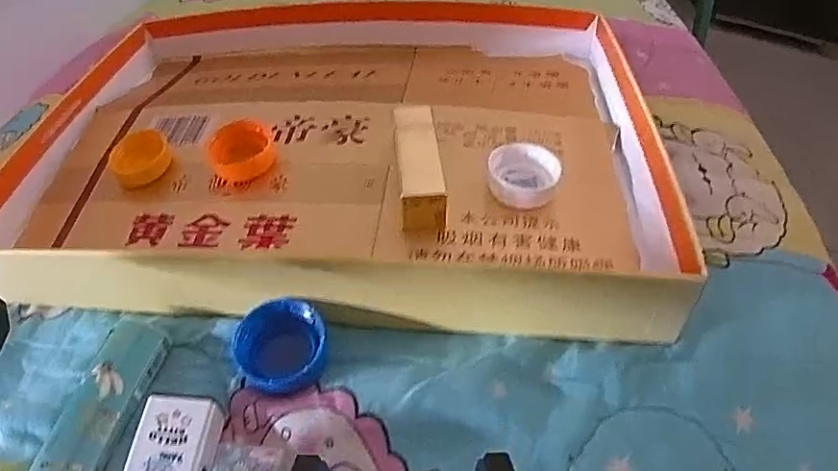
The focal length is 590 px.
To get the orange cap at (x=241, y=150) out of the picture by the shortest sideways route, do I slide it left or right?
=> left
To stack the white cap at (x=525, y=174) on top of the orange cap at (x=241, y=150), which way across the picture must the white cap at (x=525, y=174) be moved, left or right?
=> left
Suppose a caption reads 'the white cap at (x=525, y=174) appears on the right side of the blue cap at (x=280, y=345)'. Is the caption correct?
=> yes
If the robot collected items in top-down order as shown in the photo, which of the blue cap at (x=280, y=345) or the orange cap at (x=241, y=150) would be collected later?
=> the blue cap
